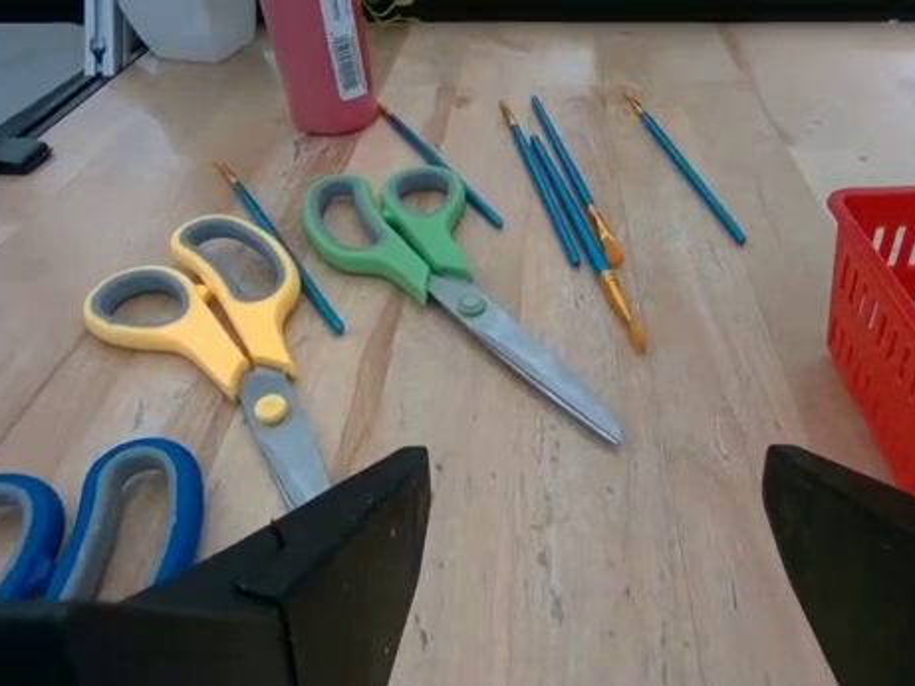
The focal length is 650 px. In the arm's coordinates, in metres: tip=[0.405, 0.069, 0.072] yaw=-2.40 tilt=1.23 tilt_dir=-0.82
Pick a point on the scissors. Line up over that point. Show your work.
Scissors: at (431, 268)
Going straight down, the gripper lands at: (586, 666)
Error right in the image ≈ -0.053 m
Error up in the image ≈ 0.151 m
Image right, in the arm's axes = (cos(yaw), sin(yaw)) = (cos(-2.40), sin(-2.40)) = (-0.737, -0.675)
Image up, in the arm's axes = (-sin(yaw), cos(yaw)) = (0.675, -0.737)
Move = error right × image right + error up × image up = -0.053 × (-0.737, -0.675) + 0.151 × (0.675, -0.737) = (0.141, -0.076) m
Goal = tip + move = (0.405, 0.069) + (0.141, -0.076) = (0.546, -0.007) m
Distance to move = √(0.141² + (-0.076)²) = 0.160 m
Lined up before moving (within 0.02 m)? 0.160 ≥ 0.02, so no
